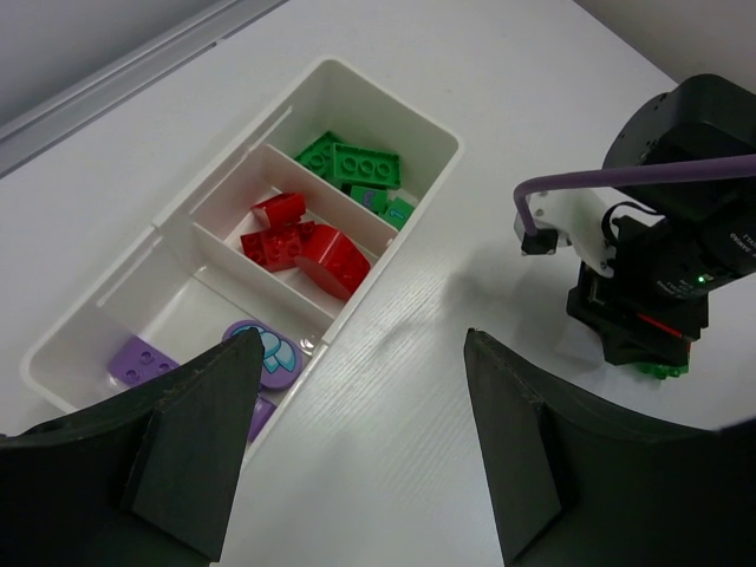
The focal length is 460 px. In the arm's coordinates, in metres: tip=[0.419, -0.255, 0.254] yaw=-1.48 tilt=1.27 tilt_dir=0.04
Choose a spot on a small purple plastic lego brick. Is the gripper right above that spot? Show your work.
Small purple plastic lego brick: at (137, 363)
Where the gripper would land: (329, 421)
Gap right in the image ≈ -0.143 m
Gap up in the image ≈ 0.038 m
Image right, in the arm's axes = (cos(yaw), sin(yaw)) = (cos(-1.48), sin(-1.48)) = (0.091, -0.996)
Image up, in the arm's axes = (-sin(yaw), cos(yaw)) = (0.996, 0.091)
Move = gap right × image right + gap up × image up = -0.143 × (0.091, -0.996) + 0.038 × (0.996, 0.091) = (0.025, 0.146) m
Goal = tip + move = (0.419, -0.255) + (0.025, 0.146) = (0.444, -0.109) m
Distance to move = √(0.025² + 0.146²) = 0.148 m
Lined up (within 0.02 m)? 0.148 ≥ 0.02, so no
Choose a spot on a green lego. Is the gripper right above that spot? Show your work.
Green lego: at (358, 165)
Where the gripper would land: (329, 421)
Gap right in the image ≈ 0.017 m
Gap up in the image ≈ 0.208 m
Image right, in the arm's axes = (cos(yaw), sin(yaw)) = (cos(-1.48), sin(-1.48)) = (0.091, -0.996)
Image up, in the arm's axes = (-sin(yaw), cos(yaw)) = (0.996, 0.091)
Move = gap right × image right + gap up × image up = 0.017 × (0.091, -0.996) + 0.208 × (0.996, 0.091) = (0.209, 0.002) m
Goal = tip + move = (0.419, -0.255) + (0.209, 0.002) = (0.628, -0.253) m
Distance to move = √(0.209² + 0.002²) = 0.209 m
Lined up (within 0.02 m)? 0.209 ≥ 0.02, so no
